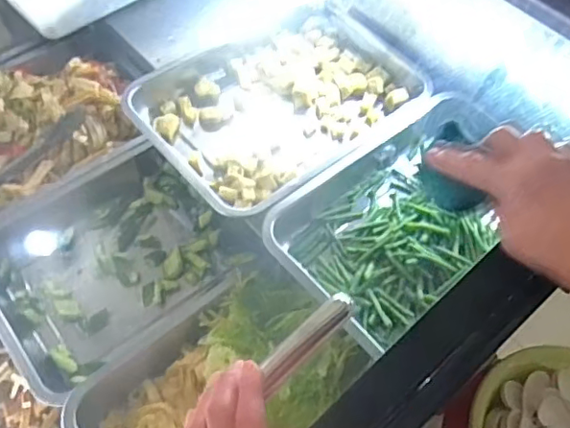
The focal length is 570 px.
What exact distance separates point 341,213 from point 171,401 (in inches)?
11.43

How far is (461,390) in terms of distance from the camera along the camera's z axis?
2.671 feet

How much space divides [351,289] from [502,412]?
15.60 inches

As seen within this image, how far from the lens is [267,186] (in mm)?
702

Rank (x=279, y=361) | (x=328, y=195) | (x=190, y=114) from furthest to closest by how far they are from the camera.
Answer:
1. (x=190, y=114)
2. (x=328, y=195)
3. (x=279, y=361)

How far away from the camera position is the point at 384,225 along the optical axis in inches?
26.25

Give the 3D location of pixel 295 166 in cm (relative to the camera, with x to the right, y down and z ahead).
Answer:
(1.3, -5.9, 71.2)

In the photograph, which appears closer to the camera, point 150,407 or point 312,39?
point 150,407

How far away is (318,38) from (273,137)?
179 mm

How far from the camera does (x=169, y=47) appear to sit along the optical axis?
2.789 feet

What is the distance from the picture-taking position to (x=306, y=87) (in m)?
0.783

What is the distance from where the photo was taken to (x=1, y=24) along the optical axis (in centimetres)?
92.9

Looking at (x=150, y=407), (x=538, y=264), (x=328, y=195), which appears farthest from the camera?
(x=328, y=195)

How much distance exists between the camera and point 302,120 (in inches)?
30.67

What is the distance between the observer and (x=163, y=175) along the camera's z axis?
0.809 metres

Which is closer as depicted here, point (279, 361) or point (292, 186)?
point (279, 361)

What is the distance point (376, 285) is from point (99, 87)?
1.607 ft

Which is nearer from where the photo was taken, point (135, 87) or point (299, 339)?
point (299, 339)

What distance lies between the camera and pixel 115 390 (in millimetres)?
623

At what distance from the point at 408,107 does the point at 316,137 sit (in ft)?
0.422

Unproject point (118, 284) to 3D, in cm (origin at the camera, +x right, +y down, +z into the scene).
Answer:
(-21.1, 8.9, 72.7)

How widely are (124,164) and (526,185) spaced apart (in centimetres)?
56.5

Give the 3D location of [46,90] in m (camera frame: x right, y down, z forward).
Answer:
(-0.339, -0.175, 0.825)
